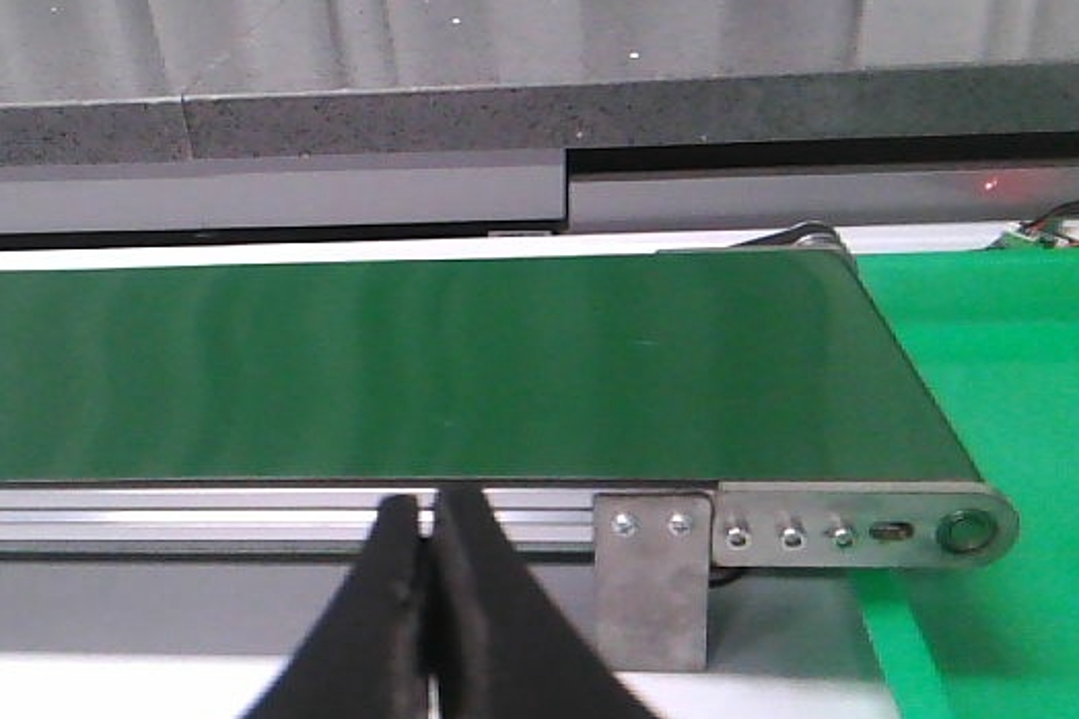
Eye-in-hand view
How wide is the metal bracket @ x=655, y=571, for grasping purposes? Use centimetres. About 3.4 centimetres.
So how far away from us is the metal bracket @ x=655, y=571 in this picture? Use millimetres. About 304 millimetres.
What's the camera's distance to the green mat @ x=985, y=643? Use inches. About 12.6 inches.
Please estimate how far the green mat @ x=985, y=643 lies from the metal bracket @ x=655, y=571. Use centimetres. About 11.0 centimetres.
